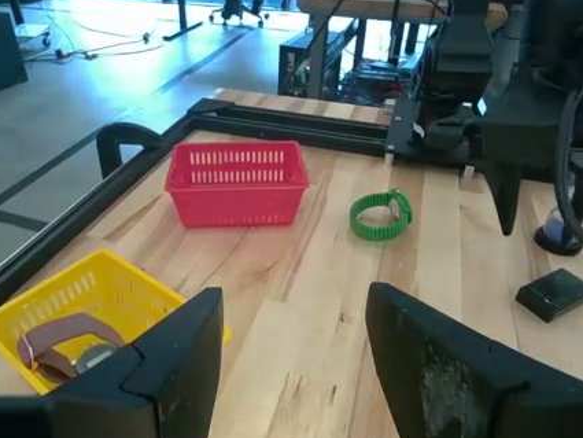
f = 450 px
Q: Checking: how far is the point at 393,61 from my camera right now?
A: Looks like 3183 millimeters.
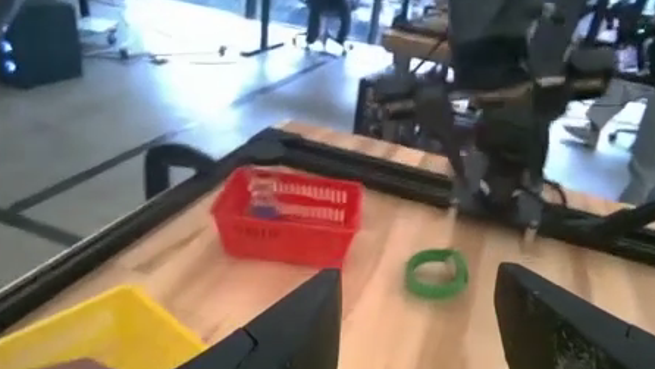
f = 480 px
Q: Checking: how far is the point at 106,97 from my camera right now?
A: Looks like 3373 millimeters.
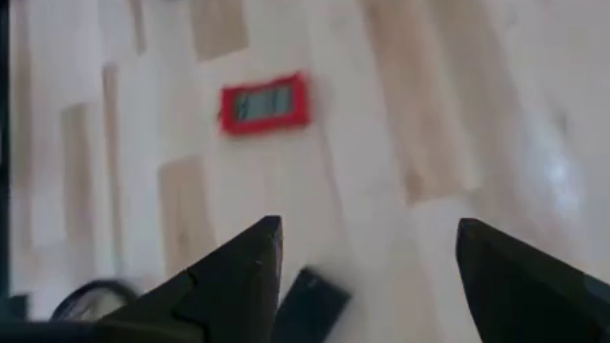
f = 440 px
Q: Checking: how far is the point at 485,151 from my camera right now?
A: Looks like 267 millimeters.
